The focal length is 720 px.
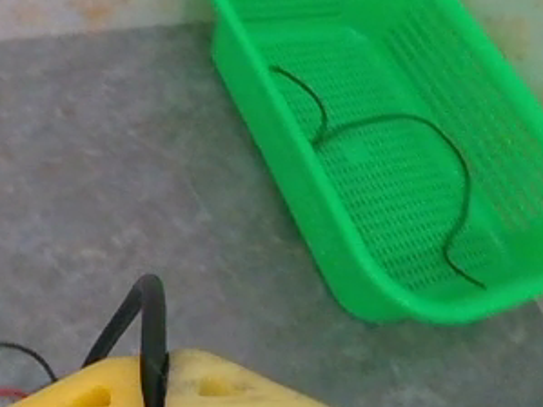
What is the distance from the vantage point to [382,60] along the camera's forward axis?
77.3 centimetres

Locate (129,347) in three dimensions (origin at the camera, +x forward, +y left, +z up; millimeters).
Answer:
(505, 100, -101)

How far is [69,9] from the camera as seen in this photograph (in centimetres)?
61.2

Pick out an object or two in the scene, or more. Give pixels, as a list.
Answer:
- separate black strand [387,119]
- black cable [155,324]

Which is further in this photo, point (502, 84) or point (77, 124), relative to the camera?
point (502, 84)

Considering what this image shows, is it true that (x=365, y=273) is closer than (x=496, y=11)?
Yes

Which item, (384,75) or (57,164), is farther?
(384,75)

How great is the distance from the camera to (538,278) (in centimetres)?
56.5

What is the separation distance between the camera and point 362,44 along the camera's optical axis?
2.558 ft

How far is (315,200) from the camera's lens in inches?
22.03

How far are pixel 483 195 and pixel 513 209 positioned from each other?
3.0cm

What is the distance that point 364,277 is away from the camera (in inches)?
20.12

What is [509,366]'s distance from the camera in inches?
25.08

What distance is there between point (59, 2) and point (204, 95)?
15.8 centimetres

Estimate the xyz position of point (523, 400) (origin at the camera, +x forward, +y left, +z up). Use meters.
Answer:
(0.625, -0.197, -0.154)

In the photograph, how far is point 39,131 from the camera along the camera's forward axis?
56.7cm

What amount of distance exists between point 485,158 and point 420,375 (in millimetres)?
225

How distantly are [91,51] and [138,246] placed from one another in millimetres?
200
